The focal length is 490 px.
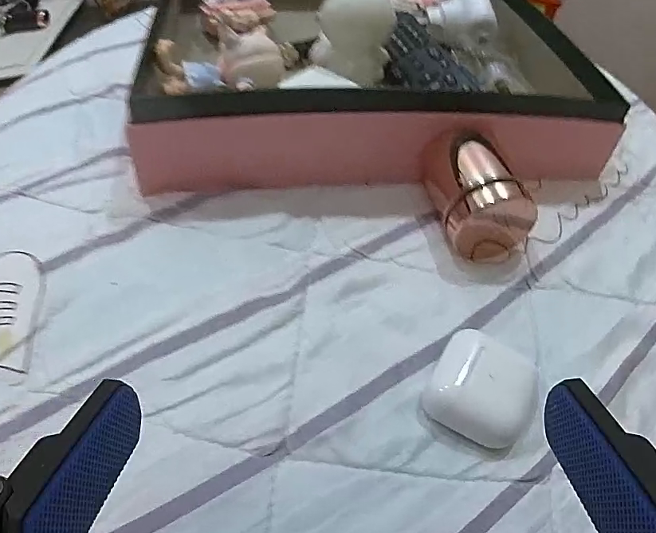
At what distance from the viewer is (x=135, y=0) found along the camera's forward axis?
3.475ft

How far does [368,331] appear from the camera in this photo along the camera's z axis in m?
0.209

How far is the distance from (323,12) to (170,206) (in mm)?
150

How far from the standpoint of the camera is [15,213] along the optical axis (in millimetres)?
225

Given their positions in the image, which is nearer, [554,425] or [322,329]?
[554,425]

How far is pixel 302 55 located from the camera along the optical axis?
317 mm

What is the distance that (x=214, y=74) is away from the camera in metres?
0.270

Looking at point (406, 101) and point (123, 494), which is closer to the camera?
point (123, 494)

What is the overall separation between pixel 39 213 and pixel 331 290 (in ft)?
0.520

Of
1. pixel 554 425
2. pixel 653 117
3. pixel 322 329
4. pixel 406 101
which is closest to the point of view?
pixel 554 425

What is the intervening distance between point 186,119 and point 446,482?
0.628 ft

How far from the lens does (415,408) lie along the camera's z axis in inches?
7.42

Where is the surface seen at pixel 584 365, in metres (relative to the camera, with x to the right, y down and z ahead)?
(0.119, 0.047, 0.204)

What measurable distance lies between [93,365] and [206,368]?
1.88 inches

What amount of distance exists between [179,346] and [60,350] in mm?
53

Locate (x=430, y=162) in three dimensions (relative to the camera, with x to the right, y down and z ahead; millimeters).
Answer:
(54, -54, 249)

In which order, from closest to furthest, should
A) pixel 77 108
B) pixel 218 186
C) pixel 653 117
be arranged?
pixel 218 186, pixel 77 108, pixel 653 117

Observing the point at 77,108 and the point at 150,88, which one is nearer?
the point at 150,88

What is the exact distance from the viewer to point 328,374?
0.195 m

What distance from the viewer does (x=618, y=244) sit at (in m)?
0.254

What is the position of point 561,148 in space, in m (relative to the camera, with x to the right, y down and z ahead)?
(0.140, -0.069, 0.265)

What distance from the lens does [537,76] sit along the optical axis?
0.335m

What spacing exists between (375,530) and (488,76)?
0.289 m
